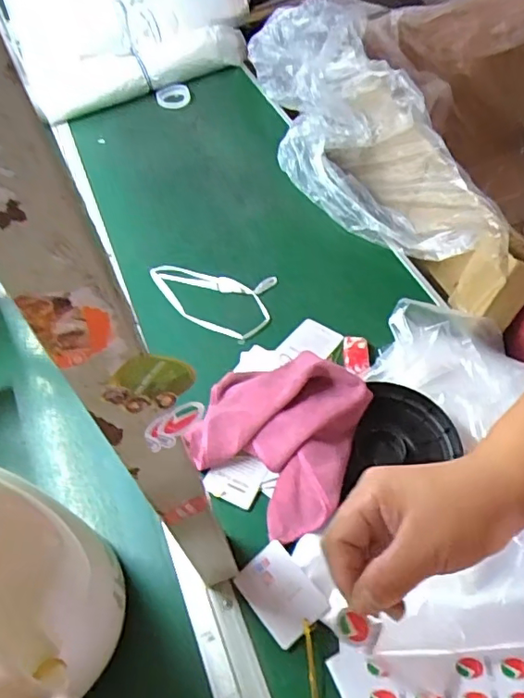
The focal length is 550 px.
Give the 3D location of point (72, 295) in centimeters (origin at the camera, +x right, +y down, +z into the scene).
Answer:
(-6.1, -1.7, 17.6)

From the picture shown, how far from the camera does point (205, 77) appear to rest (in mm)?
1008

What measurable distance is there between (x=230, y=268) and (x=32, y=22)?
1.997 feet

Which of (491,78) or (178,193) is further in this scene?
(491,78)

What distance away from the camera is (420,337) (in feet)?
1.87

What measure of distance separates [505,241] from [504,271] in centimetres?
3.0

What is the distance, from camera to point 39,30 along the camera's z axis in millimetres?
923

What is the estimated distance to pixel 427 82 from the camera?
0.96 meters

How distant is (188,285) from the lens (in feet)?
2.25

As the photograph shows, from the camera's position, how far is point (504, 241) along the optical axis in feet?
1.80

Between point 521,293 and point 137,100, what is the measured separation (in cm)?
74.2

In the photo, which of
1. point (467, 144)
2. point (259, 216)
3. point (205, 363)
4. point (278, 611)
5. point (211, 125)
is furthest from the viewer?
point (467, 144)

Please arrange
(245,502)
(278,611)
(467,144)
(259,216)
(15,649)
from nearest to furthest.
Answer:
(15,649)
(278,611)
(245,502)
(259,216)
(467,144)

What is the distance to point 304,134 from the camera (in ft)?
2.54

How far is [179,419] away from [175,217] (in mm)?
574

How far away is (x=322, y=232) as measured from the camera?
0.74 m

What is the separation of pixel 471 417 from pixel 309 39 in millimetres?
663

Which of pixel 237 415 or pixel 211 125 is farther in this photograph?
pixel 211 125

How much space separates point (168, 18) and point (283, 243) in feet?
1.98

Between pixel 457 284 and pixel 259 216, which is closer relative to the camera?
pixel 457 284

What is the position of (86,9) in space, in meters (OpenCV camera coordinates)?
(-0.310, -0.600, 0.968)

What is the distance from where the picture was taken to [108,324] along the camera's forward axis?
0.19 meters

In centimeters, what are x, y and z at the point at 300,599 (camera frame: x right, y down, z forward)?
(3.1, 20.4, 44.6)
